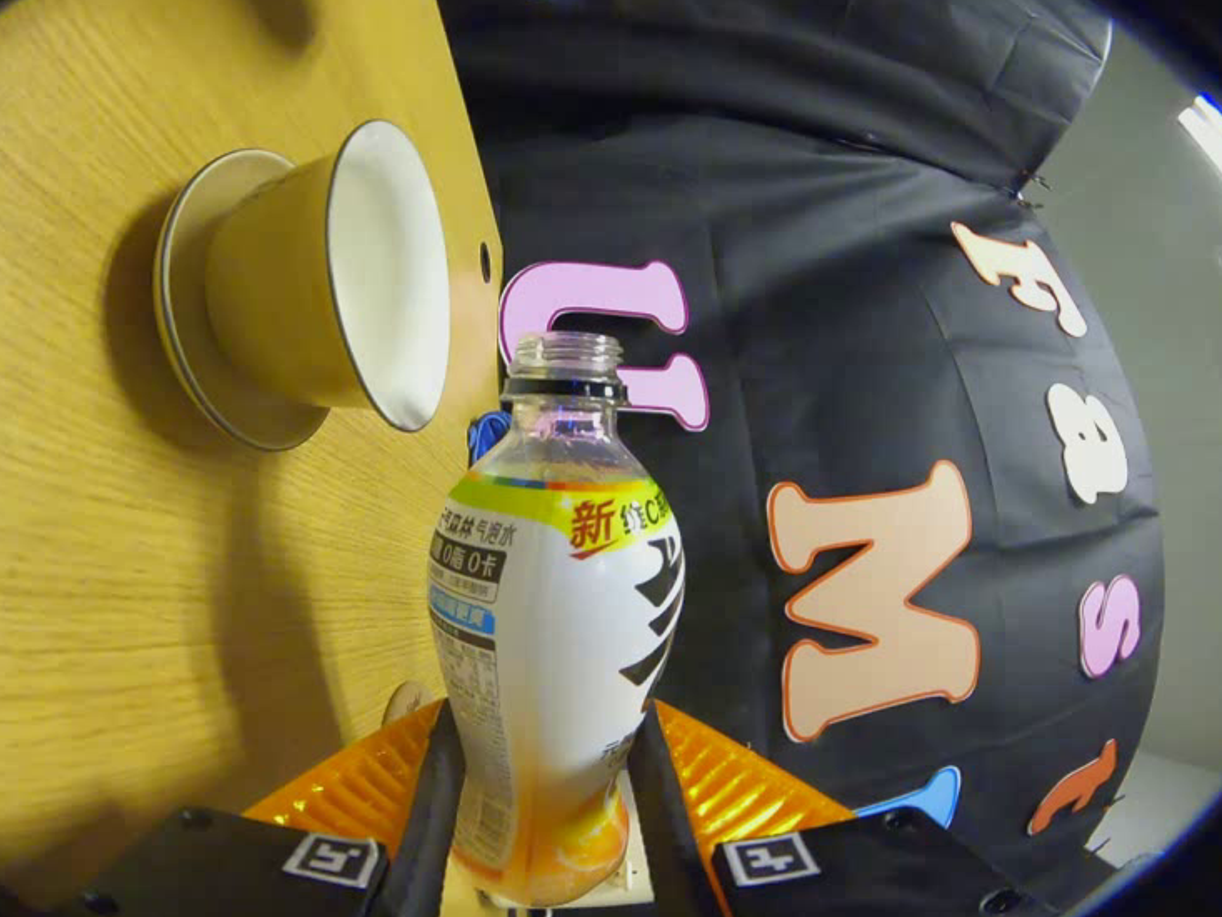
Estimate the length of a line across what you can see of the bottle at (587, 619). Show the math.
Physical size ≈ 4.8 cm
Edge pixels: (432, 619), (677, 619)
Apparent size = 677 − 432 = 245 px
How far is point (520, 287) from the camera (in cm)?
70.4
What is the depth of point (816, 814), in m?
0.07
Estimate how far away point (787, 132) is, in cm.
73.2
